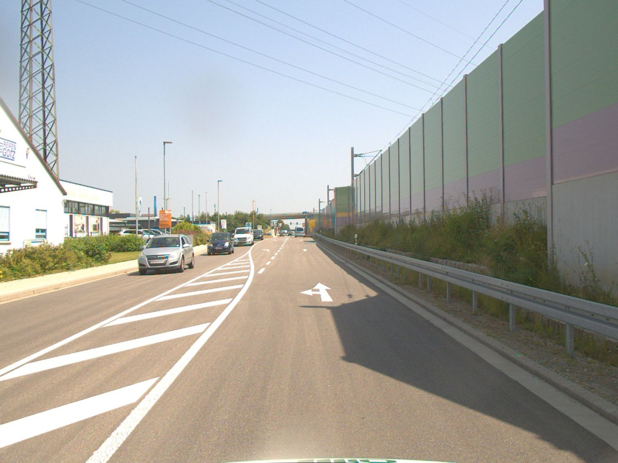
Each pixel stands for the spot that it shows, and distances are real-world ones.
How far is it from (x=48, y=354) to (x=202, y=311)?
12.8ft

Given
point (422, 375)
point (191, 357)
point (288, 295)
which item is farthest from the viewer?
point (288, 295)

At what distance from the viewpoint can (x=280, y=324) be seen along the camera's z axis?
1025 cm

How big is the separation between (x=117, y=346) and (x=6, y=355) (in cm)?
138

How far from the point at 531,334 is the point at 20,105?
46739 mm

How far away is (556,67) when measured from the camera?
1179 cm

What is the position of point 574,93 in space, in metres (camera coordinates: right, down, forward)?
(4.73, -2.35, 11.05)

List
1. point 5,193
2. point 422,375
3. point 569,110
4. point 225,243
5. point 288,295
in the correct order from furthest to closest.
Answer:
point 225,243 > point 5,193 > point 288,295 > point 569,110 > point 422,375

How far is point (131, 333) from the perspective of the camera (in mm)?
9513

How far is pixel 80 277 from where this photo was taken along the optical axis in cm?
2197

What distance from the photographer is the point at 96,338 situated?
917 cm

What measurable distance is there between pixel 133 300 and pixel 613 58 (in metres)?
10.8

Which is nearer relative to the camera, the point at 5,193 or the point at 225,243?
the point at 5,193

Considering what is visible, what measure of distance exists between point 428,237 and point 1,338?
18090 millimetres

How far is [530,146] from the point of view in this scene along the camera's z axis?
1679 cm

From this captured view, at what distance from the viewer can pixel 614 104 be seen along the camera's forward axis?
9569 mm

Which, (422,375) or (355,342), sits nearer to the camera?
(422,375)

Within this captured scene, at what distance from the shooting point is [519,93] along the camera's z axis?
17.5 metres

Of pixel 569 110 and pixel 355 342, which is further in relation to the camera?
pixel 569 110

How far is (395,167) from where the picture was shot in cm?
3902

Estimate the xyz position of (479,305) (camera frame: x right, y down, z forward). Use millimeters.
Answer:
(3176, 1312, 11587)

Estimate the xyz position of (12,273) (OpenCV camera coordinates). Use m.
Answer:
(-9.78, 1.34, 20.69)

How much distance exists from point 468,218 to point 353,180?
160 feet
